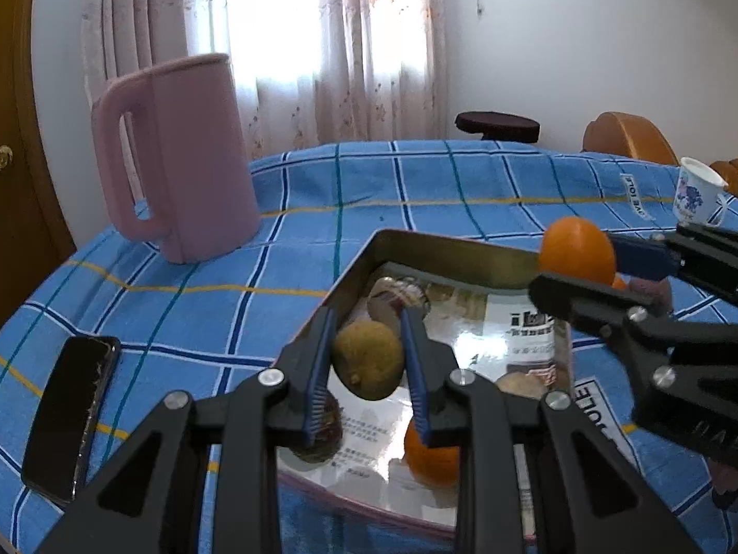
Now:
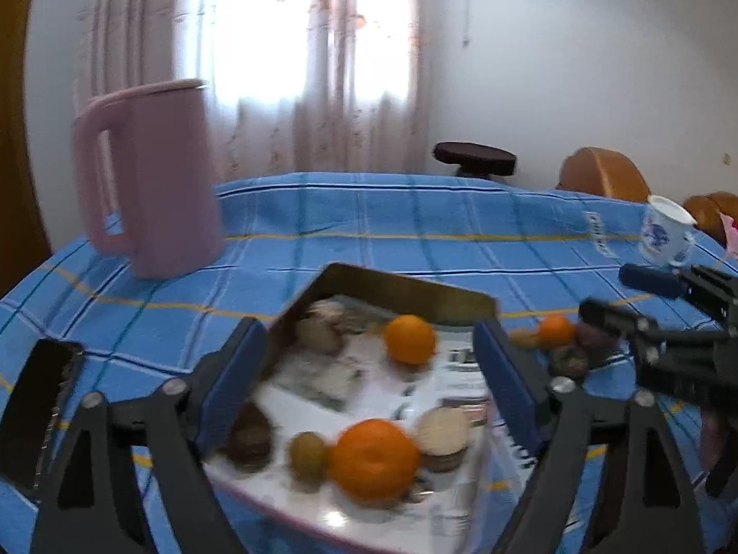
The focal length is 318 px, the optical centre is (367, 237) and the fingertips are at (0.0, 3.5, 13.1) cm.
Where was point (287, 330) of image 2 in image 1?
[342, 304]
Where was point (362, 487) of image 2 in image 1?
[435, 468]
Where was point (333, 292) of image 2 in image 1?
[384, 260]
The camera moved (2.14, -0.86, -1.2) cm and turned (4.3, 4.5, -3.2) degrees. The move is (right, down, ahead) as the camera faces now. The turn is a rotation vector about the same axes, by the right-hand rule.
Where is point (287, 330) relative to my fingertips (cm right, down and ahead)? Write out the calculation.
Match in image 1: (342, 304)
Lens distortion: too large to triangulate
Depth ≈ 22.1 cm
Right of the camera ≈ -5.8 cm
Down from the camera ≈ 6.9 cm
From the fingertips = (right, down, depth) - fingertips = (-5.8, 6.9, 22.1) - (0.0, 3.5, 13.1) = (-5.8, 3.4, 9.0) cm
Between the fingers? no
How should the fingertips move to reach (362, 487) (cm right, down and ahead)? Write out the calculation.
Match in image 1: (435, 468)
Lens distortion: too large to triangulate
Depth ≈ 11.7 cm
Right of the camera ≈ -0.2 cm
Down from the camera ≈ 11.9 cm
From the fingertips = (right, down, depth) - fingertips = (-0.2, 11.9, 11.7) - (0.0, 3.5, 13.1) = (-0.2, 8.4, -1.4) cm
Between the fingers? no
